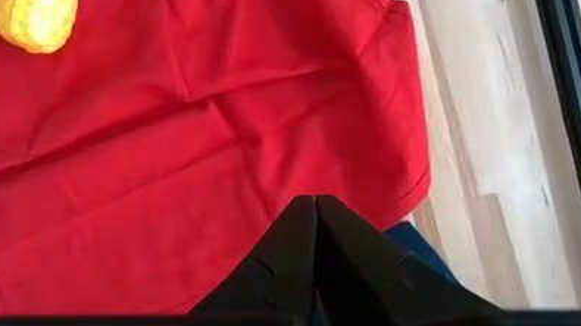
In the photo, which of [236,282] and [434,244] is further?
[434,244]

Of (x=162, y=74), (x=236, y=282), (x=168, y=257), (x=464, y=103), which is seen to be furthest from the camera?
(x=464, y=103)

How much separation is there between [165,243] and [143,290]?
37 mm

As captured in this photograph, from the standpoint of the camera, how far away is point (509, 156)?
0.386 m

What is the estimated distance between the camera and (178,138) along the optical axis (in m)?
0.339

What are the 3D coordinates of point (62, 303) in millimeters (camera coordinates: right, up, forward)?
(-164, -100, 340)

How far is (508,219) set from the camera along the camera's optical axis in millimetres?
390

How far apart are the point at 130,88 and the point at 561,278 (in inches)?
14.53

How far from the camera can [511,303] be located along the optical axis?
395 millimetres

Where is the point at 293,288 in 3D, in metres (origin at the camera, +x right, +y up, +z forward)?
(0.000, -0.017, 0.065)

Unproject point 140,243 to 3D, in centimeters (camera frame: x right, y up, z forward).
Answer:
(-10.9, -5.8, 34.5)

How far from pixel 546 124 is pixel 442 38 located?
111 millimetres

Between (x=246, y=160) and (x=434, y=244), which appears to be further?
(x=434, y=244)

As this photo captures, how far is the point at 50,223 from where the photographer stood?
1.090 ft

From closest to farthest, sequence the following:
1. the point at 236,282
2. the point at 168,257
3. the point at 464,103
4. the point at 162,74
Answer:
1. the point at 236,282
2. the point at 162,74
3. the point at 168,257
4. the point at 464,103

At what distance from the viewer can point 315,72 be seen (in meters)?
0.350

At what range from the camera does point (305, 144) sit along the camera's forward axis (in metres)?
0.355

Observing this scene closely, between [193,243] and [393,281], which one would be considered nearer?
[393,281]

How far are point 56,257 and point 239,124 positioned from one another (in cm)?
16.1

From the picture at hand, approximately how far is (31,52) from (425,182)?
29.7 centimetres

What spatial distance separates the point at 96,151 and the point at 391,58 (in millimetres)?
220

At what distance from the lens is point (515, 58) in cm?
38.2

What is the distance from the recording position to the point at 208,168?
0.347 metres
